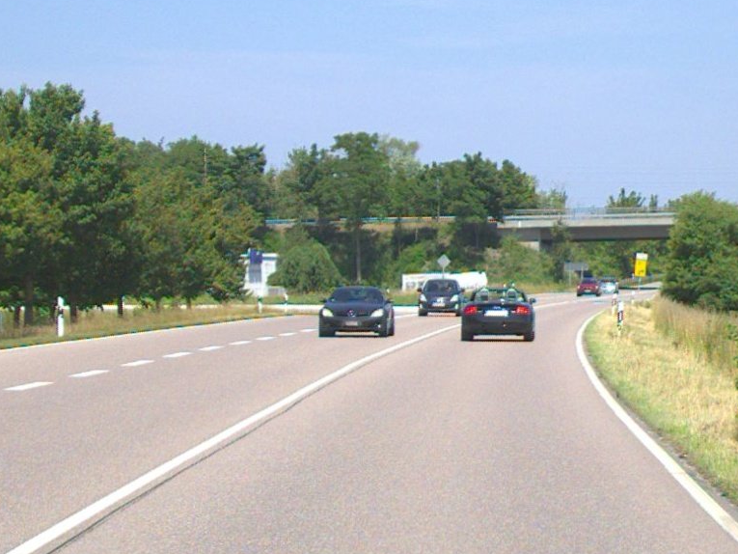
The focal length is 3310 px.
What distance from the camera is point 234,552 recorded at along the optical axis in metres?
18.0

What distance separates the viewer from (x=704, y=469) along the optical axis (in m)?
25.7

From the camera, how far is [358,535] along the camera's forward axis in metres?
19.1

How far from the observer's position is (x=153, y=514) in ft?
67.6

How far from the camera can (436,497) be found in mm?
22494

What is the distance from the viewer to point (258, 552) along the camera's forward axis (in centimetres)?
1799

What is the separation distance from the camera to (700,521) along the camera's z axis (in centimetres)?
2045

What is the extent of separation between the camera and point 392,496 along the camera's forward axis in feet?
74.0

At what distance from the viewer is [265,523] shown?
781 inches
